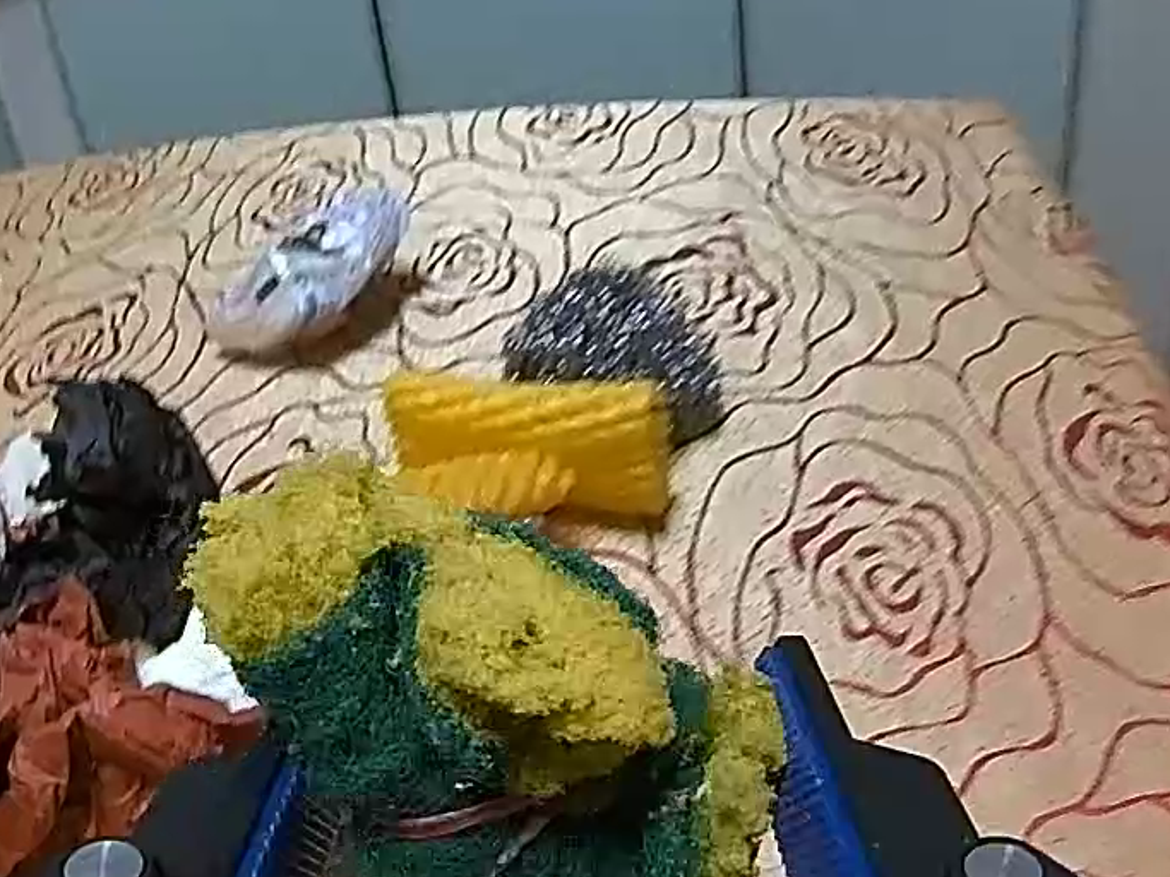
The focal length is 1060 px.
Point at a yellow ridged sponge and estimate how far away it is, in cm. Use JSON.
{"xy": [530, 429], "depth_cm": 27.4}
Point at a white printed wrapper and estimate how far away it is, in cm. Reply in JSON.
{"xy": [305, 283], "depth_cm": 36.1}
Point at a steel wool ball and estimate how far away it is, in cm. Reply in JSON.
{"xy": [617, 334], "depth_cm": 30.8}
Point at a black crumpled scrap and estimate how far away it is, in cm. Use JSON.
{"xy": [117, 471], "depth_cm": 25.2}
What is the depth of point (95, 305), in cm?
44.1
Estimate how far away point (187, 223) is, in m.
0.496
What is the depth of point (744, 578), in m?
0.278
